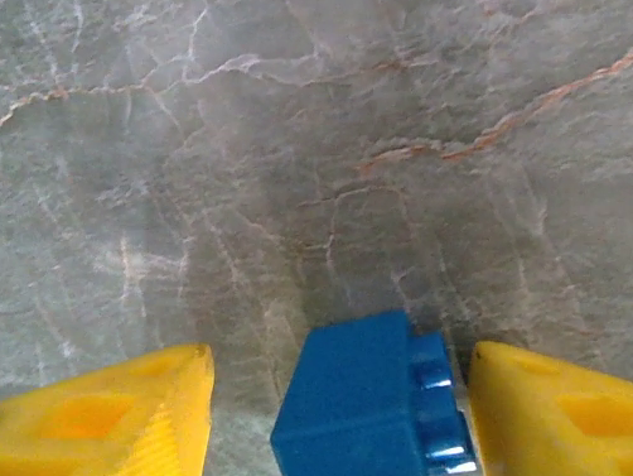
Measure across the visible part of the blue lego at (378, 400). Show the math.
True span ≈ 2.6 cm
Opposite edges: (284, 400), (454, 400)
Apparent span = 454 − 284 = 170 px
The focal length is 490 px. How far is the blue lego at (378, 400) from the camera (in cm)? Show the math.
Depth = focal length × true span ÷ apparent span = 490 × 2.6 ÷ 170 = 7.5 cm
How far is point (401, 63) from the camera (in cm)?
8.5
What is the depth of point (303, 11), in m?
0.09
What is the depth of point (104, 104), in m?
0.09
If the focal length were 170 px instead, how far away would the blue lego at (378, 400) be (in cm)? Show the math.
Depth = focal length × true span ÷ apparent span = 170 × 2.6 ÷ 170 = 2.6 cm
